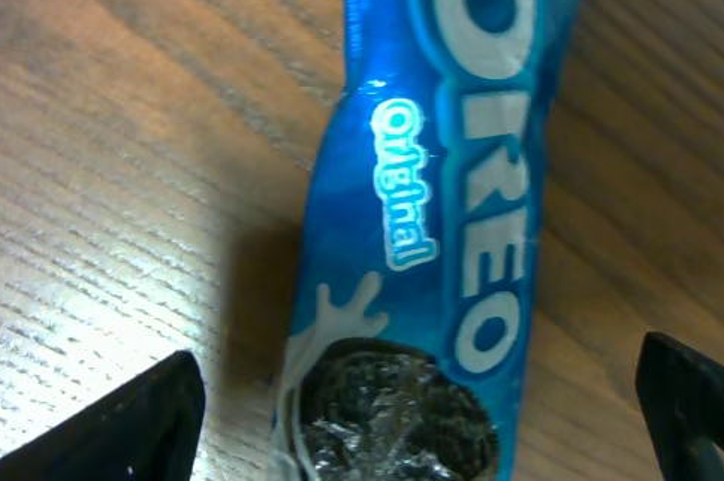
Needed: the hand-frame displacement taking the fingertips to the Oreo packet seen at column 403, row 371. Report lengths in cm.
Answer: Left 0.1 centimeters; up 0.3 centimeters; forward 0.2 centimeters.
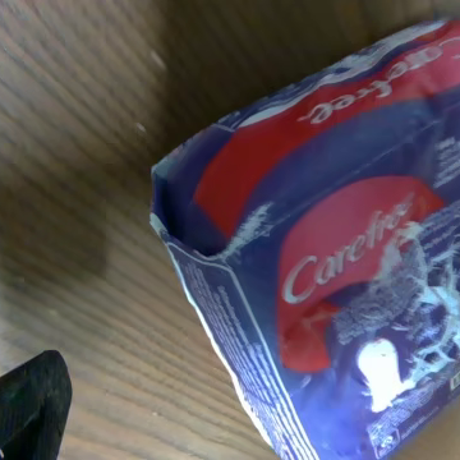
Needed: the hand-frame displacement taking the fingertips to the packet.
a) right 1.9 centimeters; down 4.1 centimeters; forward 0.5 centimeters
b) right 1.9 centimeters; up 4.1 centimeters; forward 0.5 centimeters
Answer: b) right 1.9 centimeters; up 4.1 centimeters; forward 0.5 centimeters
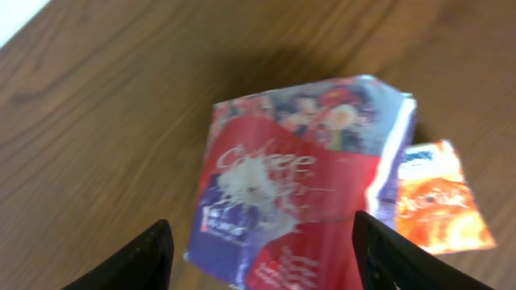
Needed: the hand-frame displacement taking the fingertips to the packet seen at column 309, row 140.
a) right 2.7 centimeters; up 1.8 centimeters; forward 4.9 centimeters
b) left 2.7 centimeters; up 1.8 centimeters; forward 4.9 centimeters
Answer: a) right 2.7 centimeters; up 1.8 centimeters; forward 4.9 centimeters
